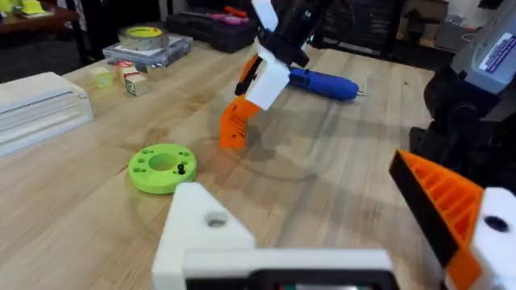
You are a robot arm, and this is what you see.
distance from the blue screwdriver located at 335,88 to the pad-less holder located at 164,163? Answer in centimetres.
39.1 centimetres
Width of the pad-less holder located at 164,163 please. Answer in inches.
3.4 inches
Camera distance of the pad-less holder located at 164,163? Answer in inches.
16.6 inches
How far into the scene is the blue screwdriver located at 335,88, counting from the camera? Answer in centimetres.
62.2 centimetres
